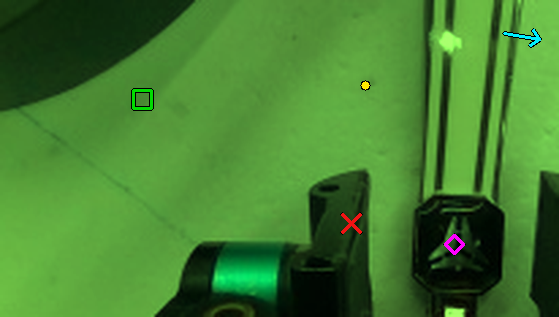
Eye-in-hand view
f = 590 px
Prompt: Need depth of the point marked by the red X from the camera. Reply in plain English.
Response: About 7.9 cm from the camera.

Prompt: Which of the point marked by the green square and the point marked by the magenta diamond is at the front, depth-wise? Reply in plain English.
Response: The point marked by the magenta diamond, by the look of it.

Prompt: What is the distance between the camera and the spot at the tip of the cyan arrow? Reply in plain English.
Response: Its depth is about 10.9 cm.

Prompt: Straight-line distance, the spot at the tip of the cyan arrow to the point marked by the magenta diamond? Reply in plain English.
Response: I get 4.8 cm.

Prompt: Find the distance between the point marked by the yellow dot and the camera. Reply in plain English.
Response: 11.6 cm from the camera.

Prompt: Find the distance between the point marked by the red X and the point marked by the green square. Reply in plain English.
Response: 6.2 cm or so.

